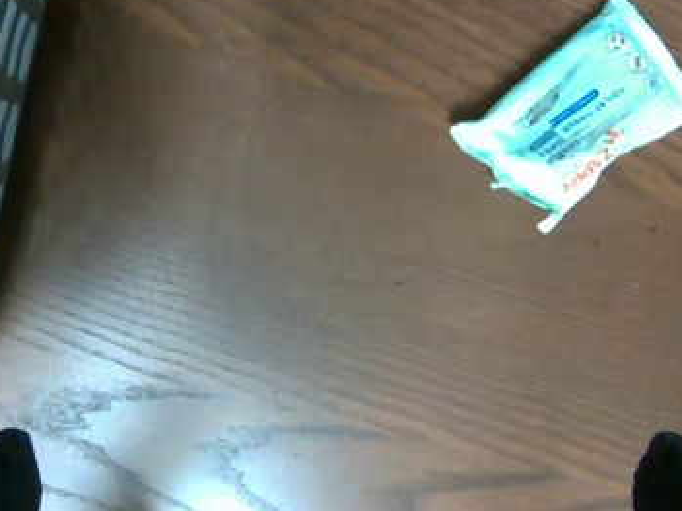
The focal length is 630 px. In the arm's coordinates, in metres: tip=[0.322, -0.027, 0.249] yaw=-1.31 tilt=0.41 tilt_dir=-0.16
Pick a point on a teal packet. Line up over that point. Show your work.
Teal packet: pixel (607, 96)
Spot straight below the gripper: (247, 265)
Error right in the picture ≈ 0.191 m
Error up in the picture ≈ 0.095 m
Picture right, in the arm's axes = (cos(yaw), sin(yaw)) = (cos(-1.31), sin(-1.31)) = (0.258, -0.966)
Picture up, in the arm's axes = (-sin(yaw), cos(yaw)) = (0.966, 0.258)
Move = error right · picture right + error up · picture up = 0.191 · (0.258, -0.966) + 0.095 · (0.966, 0.258) = (0.141, -0.160) m
New position = tip + move = (0.322, -0.027) + (0.141, -0.160) = (0.463, -0.187) m
Distance to move = √(0.141² + (-0.160)²) = 0.213 m
Lined up before moving (within 0.02 m)? 0.213 ≥ 0.02, so no
